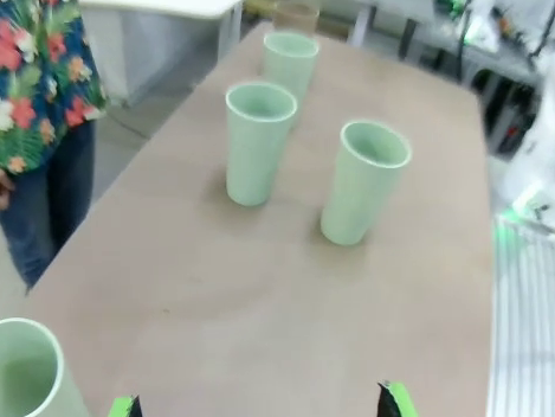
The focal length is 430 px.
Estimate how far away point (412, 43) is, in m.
1.679
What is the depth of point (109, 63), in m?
2.122
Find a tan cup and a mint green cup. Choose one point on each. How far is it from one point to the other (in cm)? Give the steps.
Tan cup: at (292, 15), depth ≈ 70.0 cm
Mint green cup: at (247, 138), depth ≈ 51.2 cm
Gap across the image ≈ 33.1 cm
Depth gap = 70.0 − 51.2 = 18.8 cm
Distance = √(gap across the image² + depth gap²) = √(33.1² + 18.8²) = 38.1 cm
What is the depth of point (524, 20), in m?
1.897
